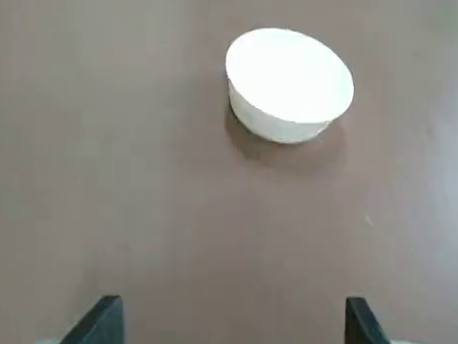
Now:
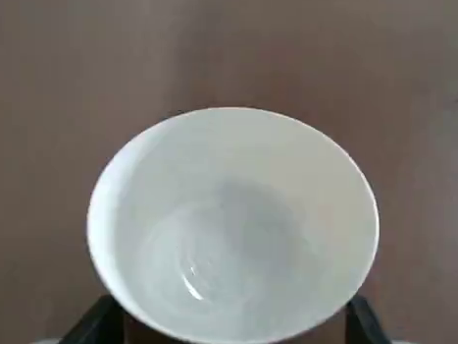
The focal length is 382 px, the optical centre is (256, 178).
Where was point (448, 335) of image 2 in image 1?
[374, 153]
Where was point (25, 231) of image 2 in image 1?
[170, 73]
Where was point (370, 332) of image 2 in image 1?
on the gripper
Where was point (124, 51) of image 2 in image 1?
out of view
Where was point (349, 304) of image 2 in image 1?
on the gripper
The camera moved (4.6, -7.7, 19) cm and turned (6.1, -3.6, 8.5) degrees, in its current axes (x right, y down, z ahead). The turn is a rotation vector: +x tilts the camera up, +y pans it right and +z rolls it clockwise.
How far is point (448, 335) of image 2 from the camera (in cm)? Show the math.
Same point in image 1: (374, 153)
Lens distortion: small
With the camera's turn undone = (374, 153) rotated by (-6.1, 3.6, -8.5) degrees = (398, 174)
Disparity in y = 174 − 335 = -161 px
Pixels from centre = 174 − 178 = -4 px
Depth = (focal length × move down − pixels from centre × move ahead) / disparity = (382 × (-7.7) − (-4) × 19) / (-161) = (-2941.4 − (-76)) / (-161) = -2865.4 / (-161) = 17.8 cm
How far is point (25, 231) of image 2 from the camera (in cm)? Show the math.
Same point in image 1: (170, 73)
Lens distortion: small
With the camera's turn undone = (170, 73) rotated by (-6.1, 3.6, -8.5) degrees = (185, 128)
Disparity in x = 185 − 25 = 160 px
Pixels from centre = 185 − 256 = -71 px
Depth = (focal length × move right − pixels from centre × move ahead) / disparity = (382 × 4.6 − (-71) × 19) / 160 = (1757.2 − (-1349)) / 160 = 3106.2 / 160 = 19.4 cm
